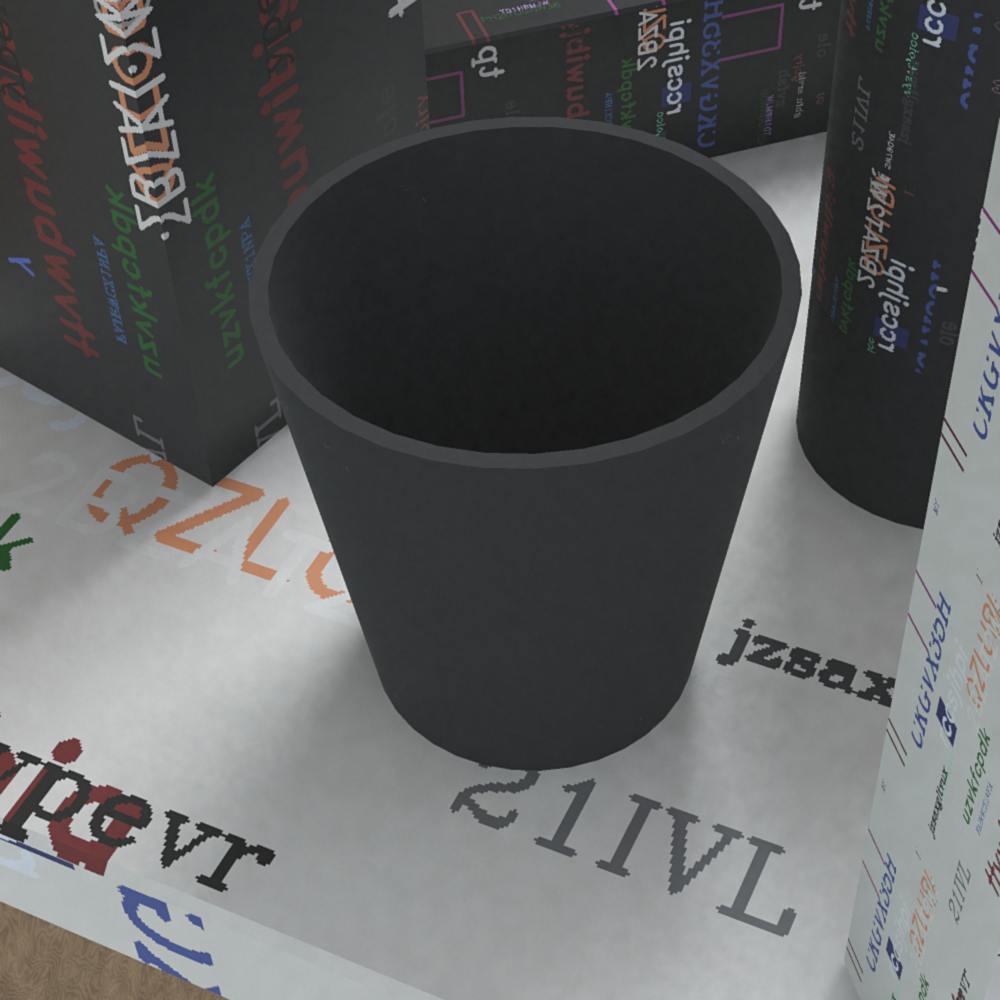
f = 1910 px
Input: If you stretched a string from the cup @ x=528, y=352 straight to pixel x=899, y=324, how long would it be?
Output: 2.7 inches.
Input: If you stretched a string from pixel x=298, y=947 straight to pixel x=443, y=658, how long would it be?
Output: 2.1 inches.
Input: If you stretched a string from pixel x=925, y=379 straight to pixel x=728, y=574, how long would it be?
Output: 2.1 inches.
